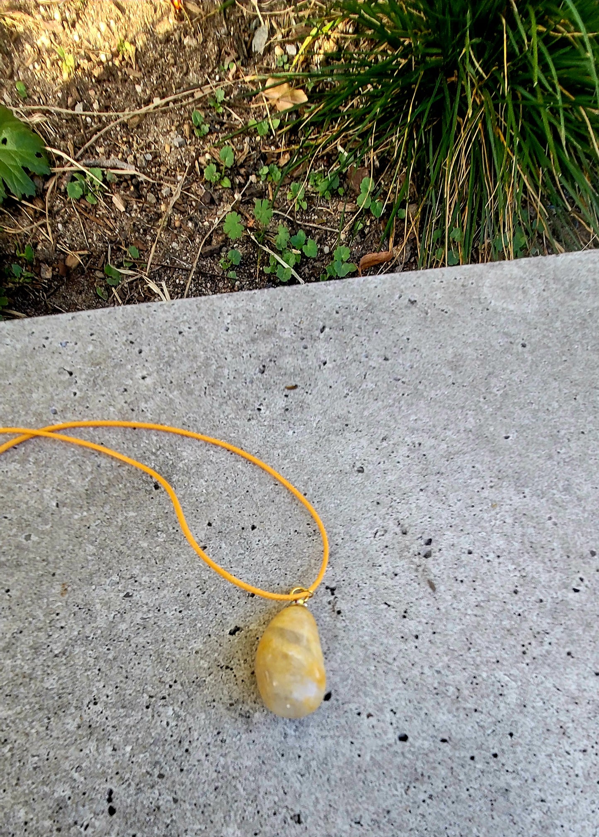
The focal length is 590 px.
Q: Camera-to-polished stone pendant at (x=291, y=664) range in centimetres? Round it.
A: Roughly 15cm.
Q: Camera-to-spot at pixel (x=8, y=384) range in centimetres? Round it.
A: 18cm, roughly.
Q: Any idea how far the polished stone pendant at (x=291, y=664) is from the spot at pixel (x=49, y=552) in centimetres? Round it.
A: Close to 8cm.
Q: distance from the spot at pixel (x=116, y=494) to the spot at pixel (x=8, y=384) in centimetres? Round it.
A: 5cm
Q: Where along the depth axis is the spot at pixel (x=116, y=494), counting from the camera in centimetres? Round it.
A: The spot at pixel (x=116, y=494) sits about 18cm away.
